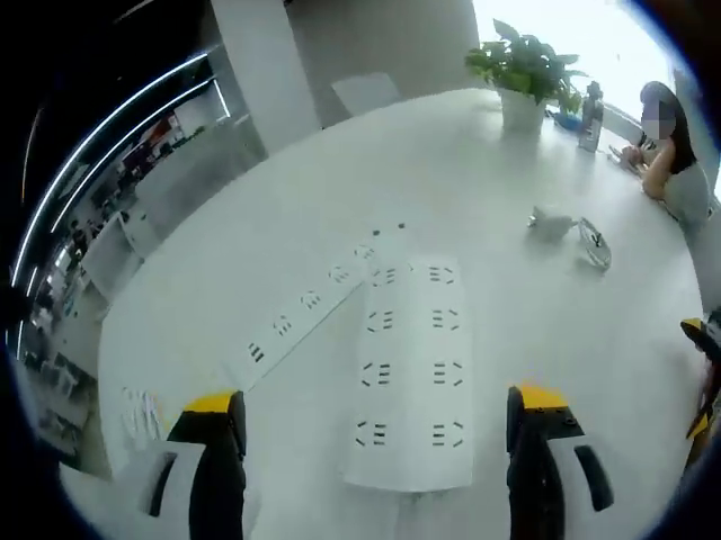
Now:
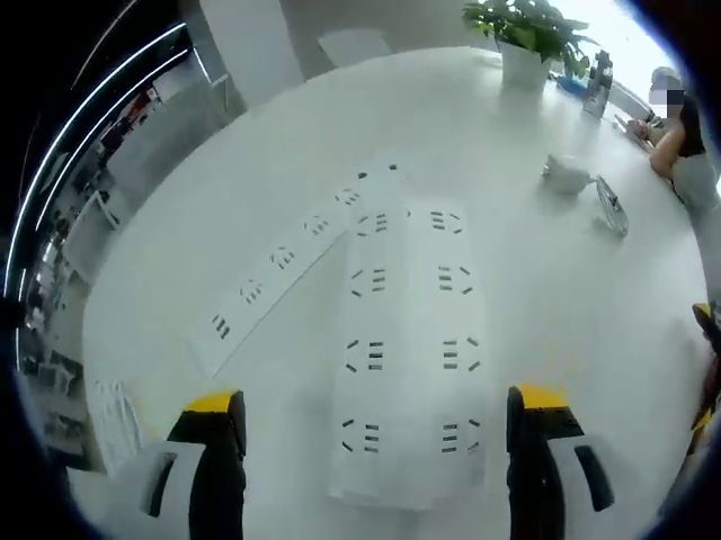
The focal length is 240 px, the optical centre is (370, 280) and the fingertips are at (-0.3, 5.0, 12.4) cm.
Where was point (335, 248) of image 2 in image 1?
[354, 294]
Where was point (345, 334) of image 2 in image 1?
[362, 359]
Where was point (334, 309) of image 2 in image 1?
[354, 342]
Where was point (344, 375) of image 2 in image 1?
[360, 388]
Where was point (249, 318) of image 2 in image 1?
[282, 347]
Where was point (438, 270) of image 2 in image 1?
[432, 313]
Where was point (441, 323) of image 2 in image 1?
[433, 351]
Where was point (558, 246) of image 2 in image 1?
[541, 288]
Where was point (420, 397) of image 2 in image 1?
[416, 404]
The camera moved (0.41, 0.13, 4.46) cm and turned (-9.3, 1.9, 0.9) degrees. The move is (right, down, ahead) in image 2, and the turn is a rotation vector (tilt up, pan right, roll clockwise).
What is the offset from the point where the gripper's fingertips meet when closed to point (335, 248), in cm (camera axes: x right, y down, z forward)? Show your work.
Same point in image 1: (354, 294)
Lens distortion: small
Without the rotation = (354, 294) rotated by (9.3, -1.9, -0.9) degrees = (346, 255)
Shift in x = 346 - 335 = 11 px
Pixels from centre = 346 - 370 = -24 px
Depth = (focal length * move right - pixels from centre * move ahead) / shift = (240 * 0.41 - (-24) * 4.46) / 11 = (98.4 - (-107.04)) / 11 = 205.44 / 11 = 18.7 cm
Right of the camera = (x - centre x) * depth / focal length = (335 - 370) * 18.7 / 240 = -2.7 cm
Down from the camera = (y - centre y) * depth / focal length = (248 - 280) * 18.7 / 240 = -2.5 cm
Offset = (right, down, depth) - fingertips = (-2.7, -2.5, 18.7) - (-0.3, 5.0, 12.4) = (-2.4, -7.5, 6.3) cm
Would closing now pinch that exact spot? no
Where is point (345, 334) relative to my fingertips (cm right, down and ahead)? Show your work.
Same point in image 1: (362, 359)
Lens distortion: too large to triangulate
Depth ≈ 14.5 cm
Right of the camera = (x - centre x) * depth / focal length = (345 - 370) * 14.5 / 240 = -1.5 cm
Down from the camera = (y - centre y) * depth / focal length = (334 - 280) * 14.5 / 240 = 3.3 cm
Offset = (right, down, depth) - fingertips = (-1.5, 3.3, 14.5) - (-0.3, 5.0, 12.4) = (-1.2, -1.7, 2.1) cm
Would closing now pinch that exact spot? no
